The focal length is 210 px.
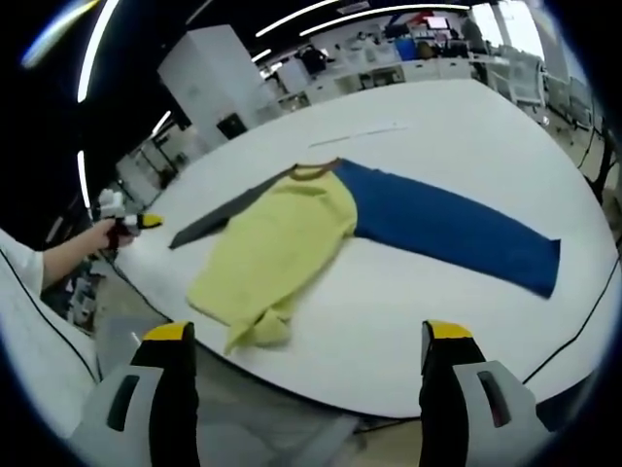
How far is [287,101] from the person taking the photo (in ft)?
10.77

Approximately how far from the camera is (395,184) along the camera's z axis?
315 mm

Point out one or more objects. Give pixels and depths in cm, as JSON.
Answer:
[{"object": "brown collar", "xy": [316, 170], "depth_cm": 44.5}, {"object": "black sleeve", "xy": [219, 220], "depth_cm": 49.9}, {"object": "long blue sleeve", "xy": [452, 233], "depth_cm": 21.3}]

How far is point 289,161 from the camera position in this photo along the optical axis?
0.57m

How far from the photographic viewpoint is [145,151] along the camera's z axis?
4.17 metres

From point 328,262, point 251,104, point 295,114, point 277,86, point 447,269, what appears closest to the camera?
point 447,269

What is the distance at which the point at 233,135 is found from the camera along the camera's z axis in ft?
7.29

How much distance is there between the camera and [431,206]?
253 mm

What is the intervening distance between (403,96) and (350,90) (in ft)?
7.43

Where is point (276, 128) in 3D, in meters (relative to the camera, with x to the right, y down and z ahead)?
(-0.159, -0.537, 0.952)

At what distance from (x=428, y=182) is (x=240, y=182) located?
549mm

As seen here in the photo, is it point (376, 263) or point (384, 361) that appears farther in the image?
point (376, 263)

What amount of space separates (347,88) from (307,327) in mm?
2937

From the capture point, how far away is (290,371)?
19.6 cm

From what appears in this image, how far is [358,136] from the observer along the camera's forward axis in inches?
19.60

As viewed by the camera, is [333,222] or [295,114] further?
[295,114]

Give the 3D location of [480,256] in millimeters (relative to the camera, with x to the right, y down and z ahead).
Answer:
(200, 26, 176)

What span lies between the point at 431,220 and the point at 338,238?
0.13 m
